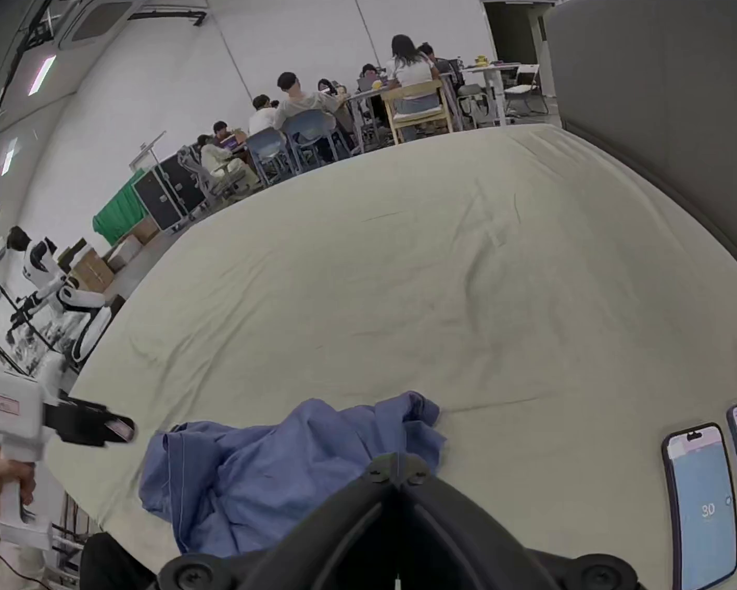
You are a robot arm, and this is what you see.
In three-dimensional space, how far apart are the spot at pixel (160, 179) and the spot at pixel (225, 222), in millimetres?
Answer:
approximately 4523mm
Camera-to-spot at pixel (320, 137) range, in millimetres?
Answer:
approximately 2942mm
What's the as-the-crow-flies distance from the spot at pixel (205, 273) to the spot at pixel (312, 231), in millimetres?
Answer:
approximately 390mm
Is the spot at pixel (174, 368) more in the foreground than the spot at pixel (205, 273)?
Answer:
yes
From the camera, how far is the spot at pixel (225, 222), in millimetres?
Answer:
approximately 1257mm
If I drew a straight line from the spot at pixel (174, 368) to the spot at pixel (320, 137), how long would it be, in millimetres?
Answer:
approximately 3045mm
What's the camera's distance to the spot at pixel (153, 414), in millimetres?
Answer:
approximately 446mm
